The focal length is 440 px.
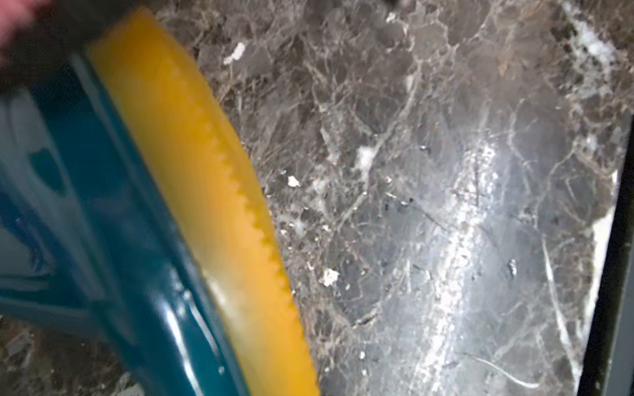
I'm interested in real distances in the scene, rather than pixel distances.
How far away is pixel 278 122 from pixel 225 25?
0.041 m

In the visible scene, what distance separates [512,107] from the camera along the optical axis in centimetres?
16.4

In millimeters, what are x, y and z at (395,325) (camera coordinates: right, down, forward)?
(25, 40, 151)

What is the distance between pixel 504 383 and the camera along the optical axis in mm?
152

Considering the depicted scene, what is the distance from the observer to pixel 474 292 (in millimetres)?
155

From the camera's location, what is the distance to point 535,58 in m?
0.168

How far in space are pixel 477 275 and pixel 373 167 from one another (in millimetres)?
49

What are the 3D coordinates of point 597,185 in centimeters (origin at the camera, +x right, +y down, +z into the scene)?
(9.8, -0.4, 16.3)

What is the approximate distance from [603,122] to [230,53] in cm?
13.7

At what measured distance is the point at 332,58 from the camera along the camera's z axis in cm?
16.1

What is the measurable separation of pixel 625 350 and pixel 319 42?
5.64 inches

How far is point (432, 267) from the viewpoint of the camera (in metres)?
0.155

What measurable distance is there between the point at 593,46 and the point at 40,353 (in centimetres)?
22.1

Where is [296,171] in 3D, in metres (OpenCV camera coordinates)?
(-0.008, -0.009, 0.155)

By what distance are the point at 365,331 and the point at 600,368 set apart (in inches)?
3.07

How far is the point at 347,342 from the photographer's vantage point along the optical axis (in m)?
0.149

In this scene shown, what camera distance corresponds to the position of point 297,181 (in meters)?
0.155

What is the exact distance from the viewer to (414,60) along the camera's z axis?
16.4 cm
